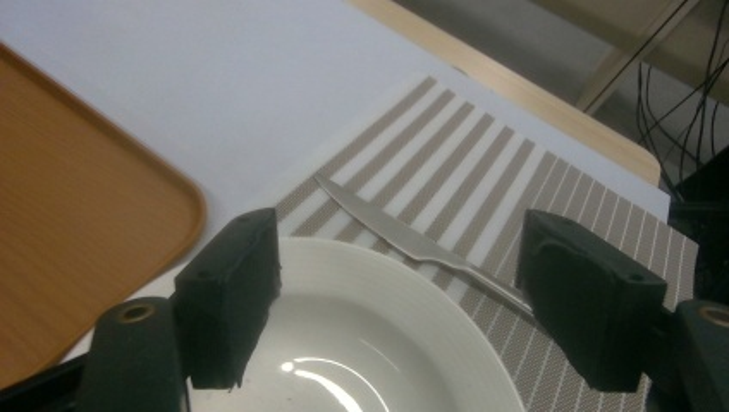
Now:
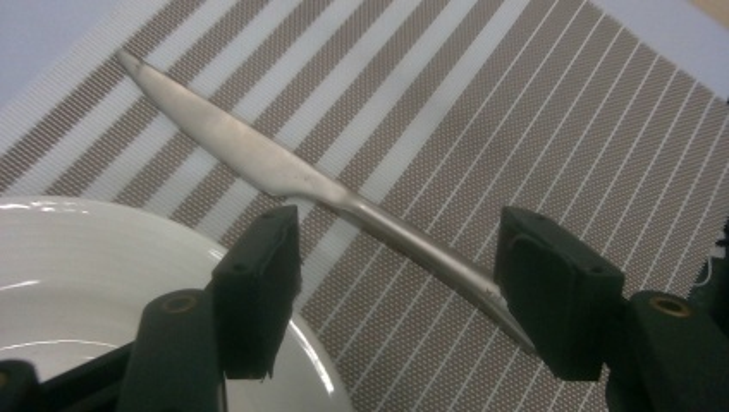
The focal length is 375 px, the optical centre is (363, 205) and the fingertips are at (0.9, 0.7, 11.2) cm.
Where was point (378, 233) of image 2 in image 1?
[481, 286]
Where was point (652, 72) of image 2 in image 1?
[618, 206]
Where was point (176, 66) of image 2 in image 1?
[348, 183]
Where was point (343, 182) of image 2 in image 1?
[454, 254]
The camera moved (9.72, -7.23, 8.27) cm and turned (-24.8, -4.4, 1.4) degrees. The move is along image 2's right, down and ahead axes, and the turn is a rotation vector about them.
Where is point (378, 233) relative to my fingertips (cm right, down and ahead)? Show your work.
In image 1: (481, 286)
Lens distortion: small
Corrected for the turn = (481, 286) rotated by (24.8, 4.4, -1.4) degrees = (514, 118)
Shift in x = 514 - 378 = 136 px
Pixels from centre = 514 - 363 = 151 px
Depth = (focal length * move right - pixels from centre * move ahead) / shift = (375 * 9.72 - 151 * 8.27) / 136 = (3645 - 1248.77) / 136 = 2396.23 / 136 = 17.6 cm
Right of the camera = (x - centre x) * depth / focal length = (378 - 363) * 17.6 / 375 = 0.7 cm
Down from the camera = (y - centre y) * depth / focal length = (233 - 205) * 17.6 / 375 = 1.3 cm
From the fingertips = (right, down, depth) - fingertips = (0.7, 1.3, 17.6) - (0.9, 0.7, 11.2) = (-0.2, 0.6, 6.4) cm
Is that point where the fingertips would close? no
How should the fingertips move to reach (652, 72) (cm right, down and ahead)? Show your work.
In image 1: (618, 206)
Lens distortion: small
Corrected for the turn = (618, 206) rotated by (24.8, 4.4, -1.4) degrees = (692, 19)
Shift in y = 19 - 72 = -53 px
Pixels from centre = 19 - 205 = -186 px
Depth = (focal length * move down - pixels from centre * move ahead) / shift = (375 * (-7.23) - (-186) * 8.27) / (-53) = (-2711.25 - (-1538.22)) / (-53) = -1173.03 / (-53) = 22.1 cm
Right of the camera: about 17.2 cm
Down from the camera: about -7.9 cm
From the fingertips = (right, down, depth) - fingertips = (17.2, -7.9, 22.1) - (0.9, 0.7, 11.2) = (16.3, -8.6, 10.9) cm
Is that point where the fingertips would close? no
